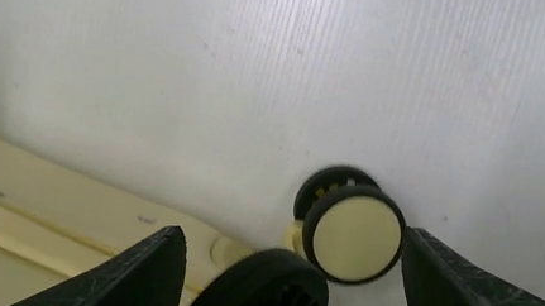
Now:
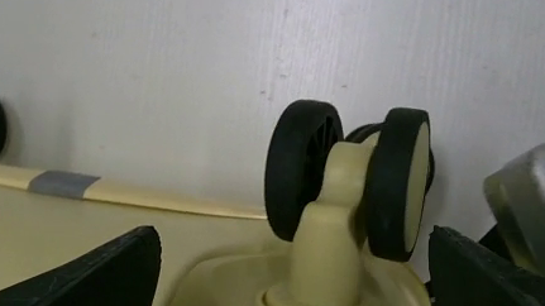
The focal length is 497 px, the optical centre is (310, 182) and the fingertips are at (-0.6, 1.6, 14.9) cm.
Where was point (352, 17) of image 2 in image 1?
out of view
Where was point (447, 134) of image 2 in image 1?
[410, 123]
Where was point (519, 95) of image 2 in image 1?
[498, 89]
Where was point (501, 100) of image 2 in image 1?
[477, 92]
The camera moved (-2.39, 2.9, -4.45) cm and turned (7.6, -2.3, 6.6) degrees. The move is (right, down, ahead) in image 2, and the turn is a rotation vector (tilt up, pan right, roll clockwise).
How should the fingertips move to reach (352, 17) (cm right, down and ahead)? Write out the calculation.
Same point in image 1: out of view, so can't triangulate
Estimated depth ≈ 33.8 cm
Right of the camera = (x - centre x) × depth / focal length = (352 - 310) × 33.8 / 497 = 2.9 cm
Down from the camera = (y - centre y) × depth / focal length = (17 - 182) × 33.8 / 497 = -11.2 cm
Offset = (right, down, depth) - fingertips = (2.9, -11.2, 33.8) - (-0.6, 1.6, 14.9) = (3.5, -12.8, 18.9) cm
Between the fingers? no
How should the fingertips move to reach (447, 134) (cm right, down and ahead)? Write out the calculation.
Same point in image 1: (410, 123)
Lens distortion: small
With the camera's turn undone = (410, 123) rotated by (-7.6, 2.3, -6.6) degrees = (426, 177)
Parallax in y = 177 - 134 = 43 px
Pixels from centre = 177 - 182 = -5 px
Depth = (focal length × move down - pixels from centre × move ahead) / parallax = (497 × 2.9 - (-5) × (-4.45)) / 43 = (1441.3 - 22.25) / 43 = 1419.05 / 43 = 33.0 cm
Right of the camera = (x - centre x) × depth / focal length = (447 - 310) × 33.0 / 497 = 9.1 cm
Down from the camera = (y - centre y) × depth / focal length = (134 - 182) × 33.0 / 497 = -3.2 cm
Offset = (right, down, depth) - fingertips = (9.1, -3.2, 33.0) - (-0.6, 1.6, 14.9) = (9.7, -4.8, 18.1) cm
Between the fingers? no
